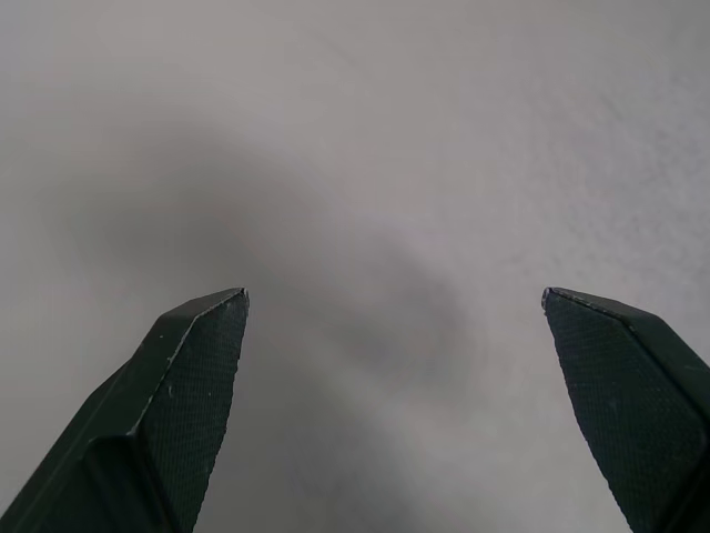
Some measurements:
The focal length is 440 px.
Operator: Is the distance from the camera to the spot at pixel (x=589, y=421) smaller than the distance from the camera to the spot at pixel (x=311, y=242)? True or false?
Robot: True
Operator: From where the camera sits, does the spot at pixel (x=422, y=301) lie nearer than the spot at pixel (x=567, y=358)? True or false?
Robot: False
Operator: Please tell me the depth of the spot at pixel (x=321, y=201) as seen from the camera.
Robot: 14.3 cm
Operator: What's the range from the camera to the spot at pixel (x=210, y=411)?
Robot: 7.9 cm
Operator: Estimate how far the spot at pixel (x=589, y=421) lies from the spot at pixel (x=322, y=275) in the physical scene.
Robot: 8.0 cm
Operator: How far is the spot at pixel (x=322, y=275) from where the picture was taken?
Robot: 13.4 cm
